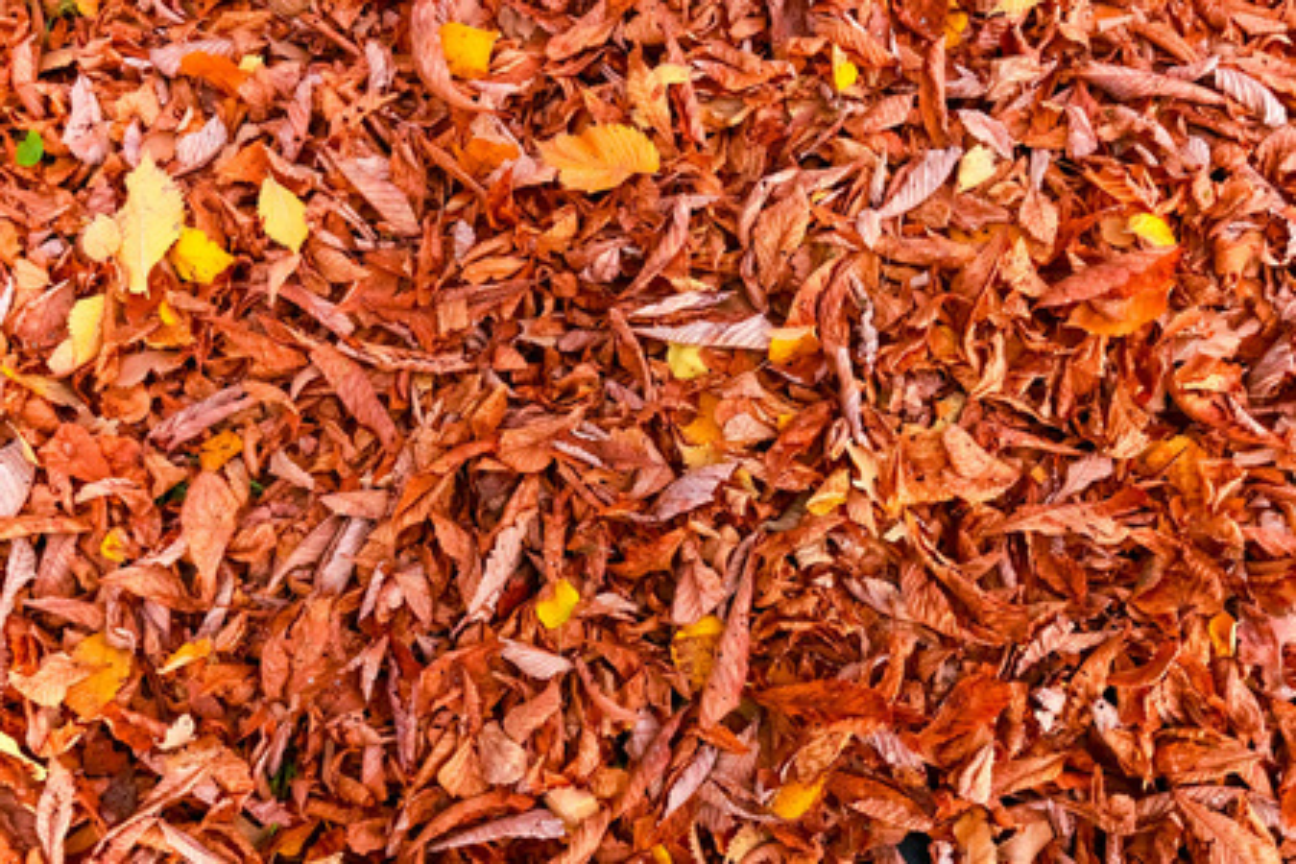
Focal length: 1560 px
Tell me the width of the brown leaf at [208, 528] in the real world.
4 cm.
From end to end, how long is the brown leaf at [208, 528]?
9 cm.
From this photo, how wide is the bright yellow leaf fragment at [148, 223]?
5 cm.
